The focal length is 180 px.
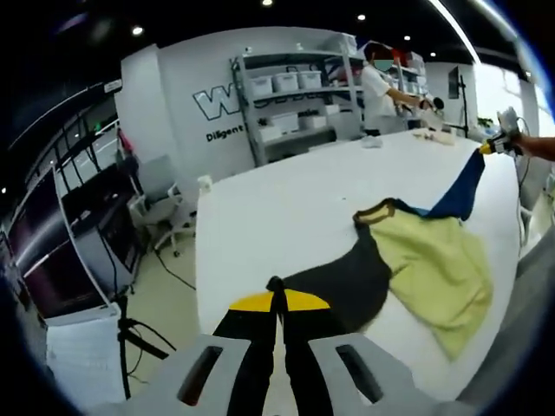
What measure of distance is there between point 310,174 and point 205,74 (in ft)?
7.709

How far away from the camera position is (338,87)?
2.005 metres

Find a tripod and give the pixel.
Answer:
[130, 334]

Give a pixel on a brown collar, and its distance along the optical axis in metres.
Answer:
(375,212), 0.458 metres

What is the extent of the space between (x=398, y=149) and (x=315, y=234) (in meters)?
0.879

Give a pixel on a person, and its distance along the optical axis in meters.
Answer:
(377, 91), 1.174 meters

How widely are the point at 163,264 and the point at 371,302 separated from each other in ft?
6.222

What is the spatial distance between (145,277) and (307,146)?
9.194 feet

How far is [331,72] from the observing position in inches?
98.29

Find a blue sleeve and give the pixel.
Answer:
(460,191)

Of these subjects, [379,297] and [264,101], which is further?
[264,101]

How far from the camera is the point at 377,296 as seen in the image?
0.253 m

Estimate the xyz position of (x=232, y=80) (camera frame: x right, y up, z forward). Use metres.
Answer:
(-0.680, 1.789, 2.085)

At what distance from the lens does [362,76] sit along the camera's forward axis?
1235mm

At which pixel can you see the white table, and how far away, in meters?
(286, 199), 0.637 meters

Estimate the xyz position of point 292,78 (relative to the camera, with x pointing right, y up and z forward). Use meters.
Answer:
(0.142, 1.569, 1.848)

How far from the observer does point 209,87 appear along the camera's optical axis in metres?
2.015

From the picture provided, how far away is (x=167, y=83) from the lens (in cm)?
174.0

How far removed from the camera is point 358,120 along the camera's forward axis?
2228 millimetres

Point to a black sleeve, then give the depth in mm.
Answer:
(347, 282), 285 mm

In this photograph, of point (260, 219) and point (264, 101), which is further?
point (264, 101)

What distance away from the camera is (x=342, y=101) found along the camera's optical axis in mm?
2707

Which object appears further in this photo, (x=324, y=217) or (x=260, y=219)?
(x=260, y=219)
